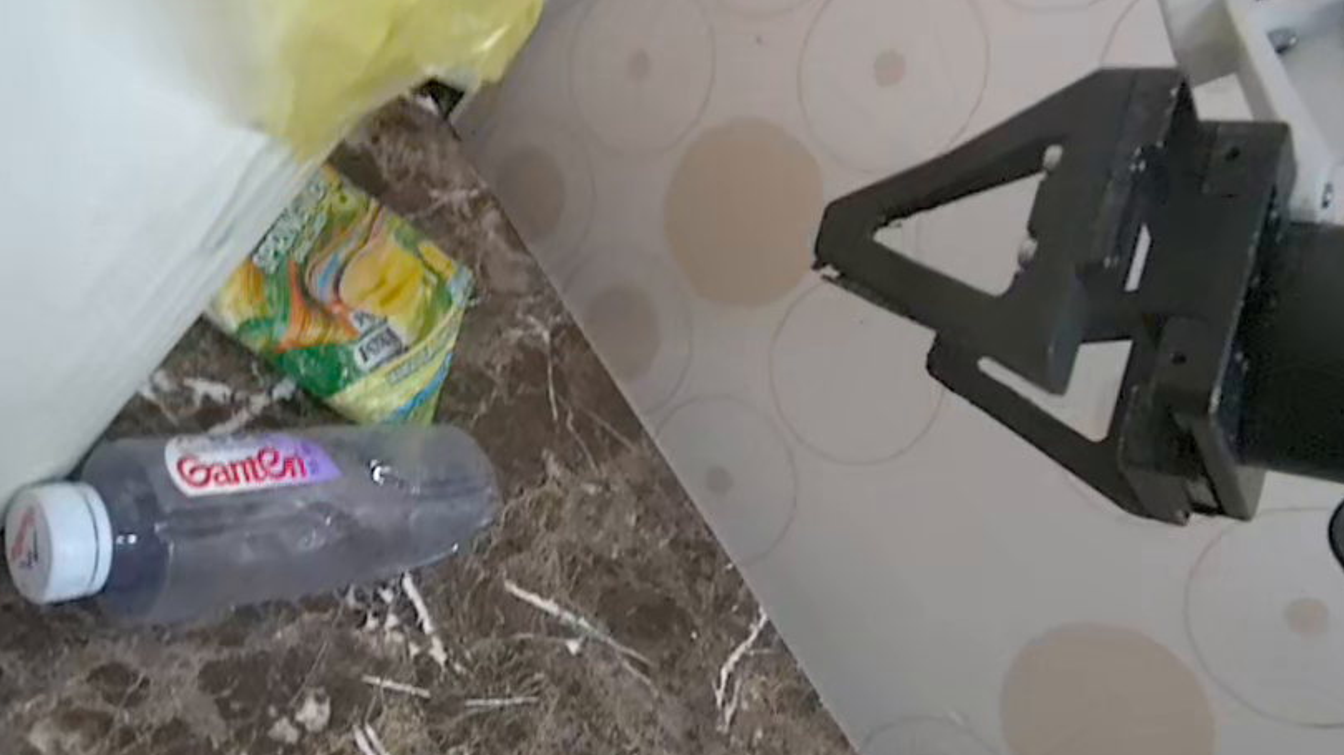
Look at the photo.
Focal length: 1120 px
Which direction in the image, down or up, should the bottle be moved toward the green-yellow snack packet?
Up.

Quick check: is the bottle less than 10 cm wide? Answer yes or no.
Yes.

